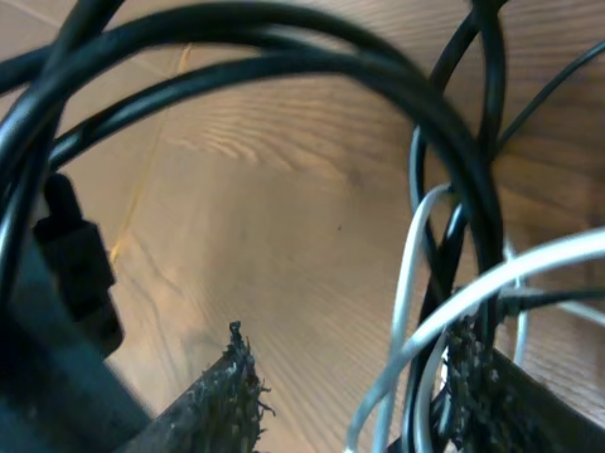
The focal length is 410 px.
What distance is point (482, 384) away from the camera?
67mm

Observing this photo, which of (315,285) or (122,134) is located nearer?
(315,285)

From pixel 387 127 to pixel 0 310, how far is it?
246 mm

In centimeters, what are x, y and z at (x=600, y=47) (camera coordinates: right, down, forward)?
(13.5, -8.2, 17.3)

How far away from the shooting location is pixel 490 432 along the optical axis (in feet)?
0.193

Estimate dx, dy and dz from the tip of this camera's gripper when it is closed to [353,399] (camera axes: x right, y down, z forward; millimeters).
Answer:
(23, 70, 150)

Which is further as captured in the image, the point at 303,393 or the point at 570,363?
the point at 303,393

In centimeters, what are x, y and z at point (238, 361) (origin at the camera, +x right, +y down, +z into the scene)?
(-1.3, 2.8, 8.7)

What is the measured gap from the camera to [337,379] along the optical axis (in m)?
0.260

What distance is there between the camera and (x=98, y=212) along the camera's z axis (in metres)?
0.863

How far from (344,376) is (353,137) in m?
0.173

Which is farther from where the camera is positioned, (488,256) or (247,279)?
(247,279)

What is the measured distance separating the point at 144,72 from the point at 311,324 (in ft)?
2.394

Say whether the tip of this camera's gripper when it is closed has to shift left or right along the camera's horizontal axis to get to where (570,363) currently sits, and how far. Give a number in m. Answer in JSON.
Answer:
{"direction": "right", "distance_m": 0.098}

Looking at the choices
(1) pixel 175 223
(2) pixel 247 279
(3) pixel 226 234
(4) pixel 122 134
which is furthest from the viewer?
(4) pixel 122 134

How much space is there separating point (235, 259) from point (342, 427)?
8.69 inches

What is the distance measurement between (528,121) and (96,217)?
852 mm

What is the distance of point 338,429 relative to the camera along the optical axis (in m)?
0.248

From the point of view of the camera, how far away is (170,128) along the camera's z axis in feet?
2.607

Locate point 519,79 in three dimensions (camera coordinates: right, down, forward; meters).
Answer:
(0.114, -0.077, 0.204)

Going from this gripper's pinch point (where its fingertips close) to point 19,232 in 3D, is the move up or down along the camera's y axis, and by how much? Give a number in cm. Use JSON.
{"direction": "up", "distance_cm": 3.3}

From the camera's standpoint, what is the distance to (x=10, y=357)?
0.279ft

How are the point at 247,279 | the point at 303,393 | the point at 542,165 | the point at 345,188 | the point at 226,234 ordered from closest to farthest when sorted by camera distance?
the point at 542,165 → the point at 303,393 → the point at 345,188 → the point at 247,279 → the point at 226,234

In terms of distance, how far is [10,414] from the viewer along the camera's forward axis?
7.9 centimetres

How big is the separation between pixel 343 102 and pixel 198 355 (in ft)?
0.967

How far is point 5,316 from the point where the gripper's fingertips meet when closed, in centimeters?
7.0

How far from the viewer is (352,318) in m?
0.263
